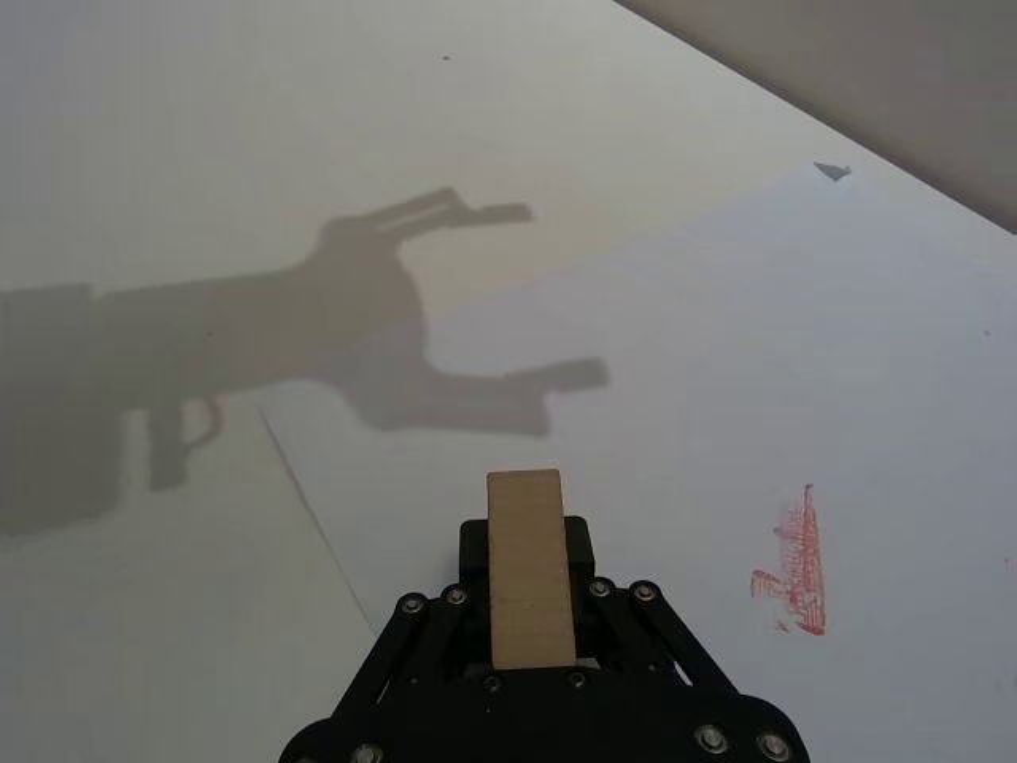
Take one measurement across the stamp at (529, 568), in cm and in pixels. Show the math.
Physical size ≈ 1.7 cm
Opposite edges: (490, 570), (568, 567)
Apparent size = √((568 - 490)² + (570 - 567)²) = 78 px
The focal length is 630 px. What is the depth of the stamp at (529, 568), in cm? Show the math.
Depth = focal length · physical size / apparent size = 630 · 1.7 / 78 = 13.7 cm
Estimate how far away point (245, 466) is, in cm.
19.2
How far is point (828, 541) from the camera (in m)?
0.18
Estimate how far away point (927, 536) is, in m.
0.19
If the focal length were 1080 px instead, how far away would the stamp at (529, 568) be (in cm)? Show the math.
Depth = focal length · physical size / apparent size = 1080 · 1.7 / 78 = 23.5 cm
